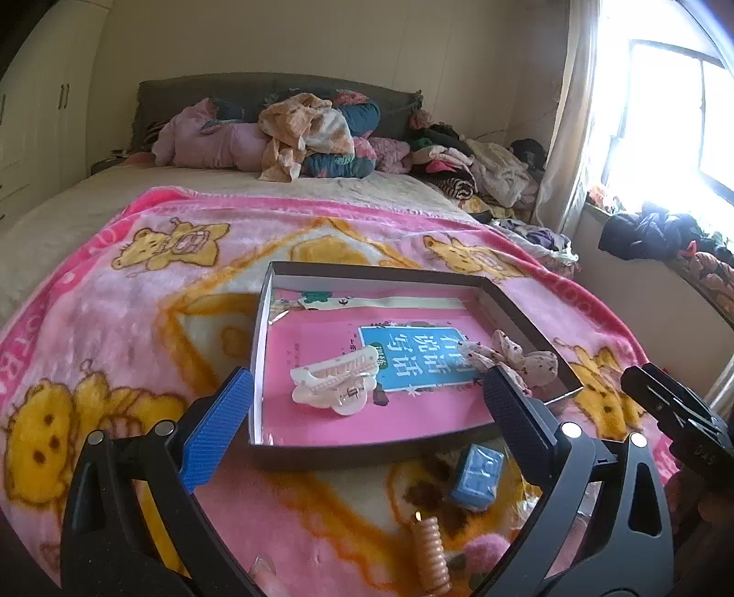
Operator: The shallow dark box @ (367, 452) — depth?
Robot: about 152 millimeters
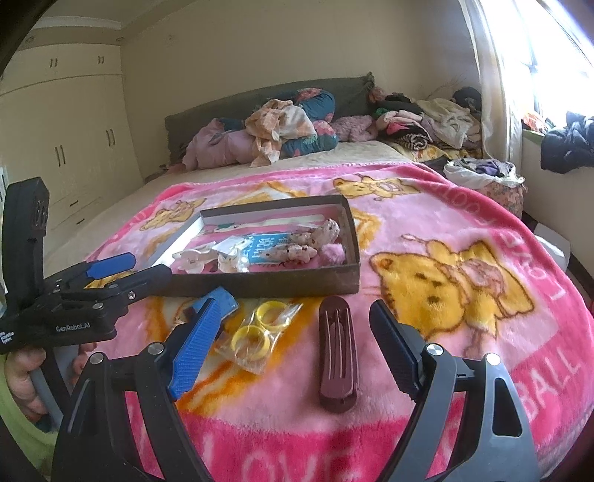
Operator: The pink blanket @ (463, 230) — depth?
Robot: about 299 millimeters
